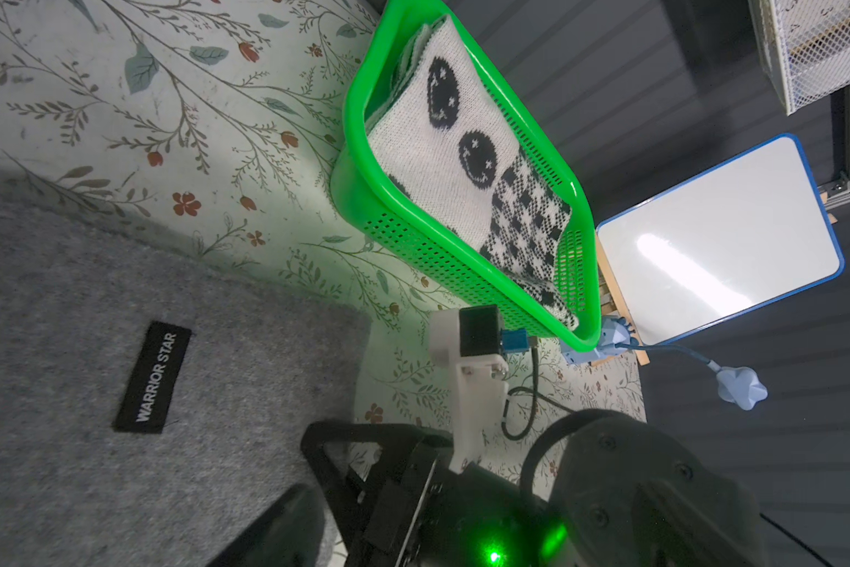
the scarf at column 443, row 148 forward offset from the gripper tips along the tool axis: 35.1 cm.
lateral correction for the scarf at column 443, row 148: Left.
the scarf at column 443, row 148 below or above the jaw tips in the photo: Above.
